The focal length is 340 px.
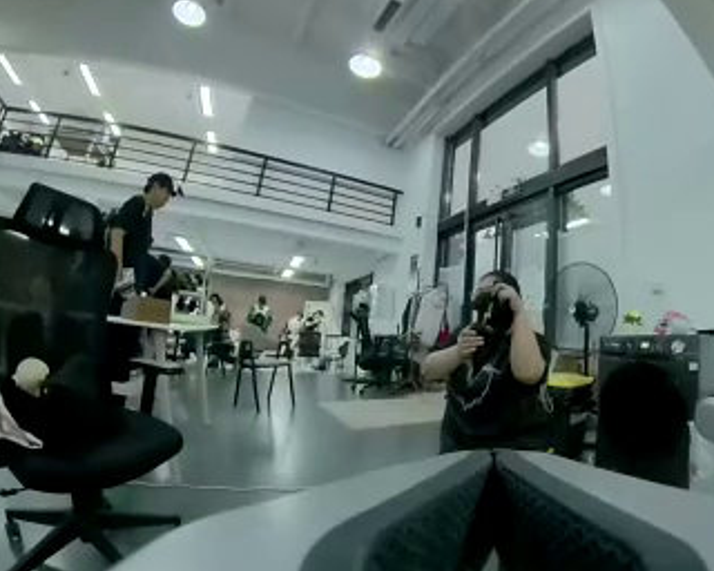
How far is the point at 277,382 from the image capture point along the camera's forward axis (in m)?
4.88

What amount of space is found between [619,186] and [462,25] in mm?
4046

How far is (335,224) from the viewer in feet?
21.05

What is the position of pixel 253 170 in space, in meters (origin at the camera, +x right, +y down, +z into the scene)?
(-1.944, -2.039, 6.311)

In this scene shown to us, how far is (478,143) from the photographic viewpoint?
16.775 feet

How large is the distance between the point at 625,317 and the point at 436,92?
16.565ft

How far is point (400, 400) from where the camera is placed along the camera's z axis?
4.06 meters

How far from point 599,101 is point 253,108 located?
595.2 cm

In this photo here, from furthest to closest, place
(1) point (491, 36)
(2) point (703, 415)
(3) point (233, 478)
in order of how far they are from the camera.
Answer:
1. (1) point (491, 36)
2. (3) point (233, 478)
3. (2) point (703, 415)

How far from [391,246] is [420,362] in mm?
2730

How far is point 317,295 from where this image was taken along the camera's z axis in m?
7.90

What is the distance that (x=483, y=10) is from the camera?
4070mm

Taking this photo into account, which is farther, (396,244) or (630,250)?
(396,244)

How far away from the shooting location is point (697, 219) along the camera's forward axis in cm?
155.8

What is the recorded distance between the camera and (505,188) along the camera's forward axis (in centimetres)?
417.9

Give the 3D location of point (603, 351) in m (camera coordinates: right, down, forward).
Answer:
(1.356, 0.392, 1.543)

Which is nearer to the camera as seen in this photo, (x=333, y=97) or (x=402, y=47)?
(x=402, y=47)

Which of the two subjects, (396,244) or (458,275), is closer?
(458,275)

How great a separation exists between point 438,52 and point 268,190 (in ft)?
12.58

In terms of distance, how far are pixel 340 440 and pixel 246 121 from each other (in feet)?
19.65

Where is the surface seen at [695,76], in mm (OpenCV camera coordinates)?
(2501, -1770, 1525)

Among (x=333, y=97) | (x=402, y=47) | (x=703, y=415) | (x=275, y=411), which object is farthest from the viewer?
(x=333, y=97)

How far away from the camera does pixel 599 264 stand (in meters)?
2.70
